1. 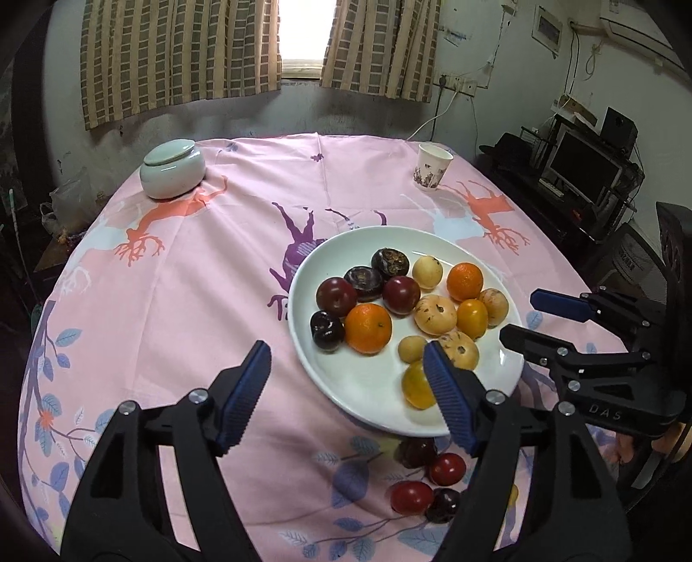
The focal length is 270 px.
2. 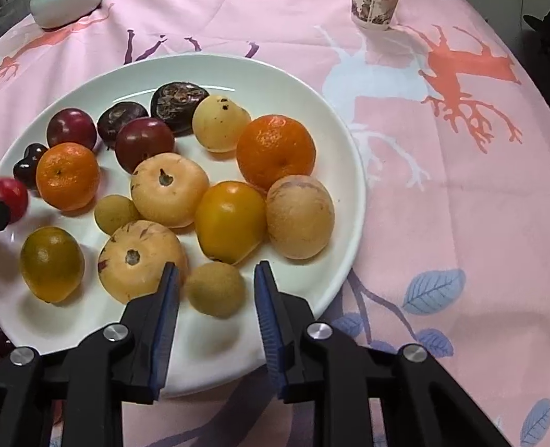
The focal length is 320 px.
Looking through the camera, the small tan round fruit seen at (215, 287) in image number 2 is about 14.7 cm away.
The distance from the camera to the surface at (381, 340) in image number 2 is 16.0 cm.
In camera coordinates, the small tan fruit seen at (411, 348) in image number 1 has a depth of 23.1 cm.
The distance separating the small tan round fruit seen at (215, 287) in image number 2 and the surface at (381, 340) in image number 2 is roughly 9.4 cm.
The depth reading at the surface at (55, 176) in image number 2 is 16.1 cm.
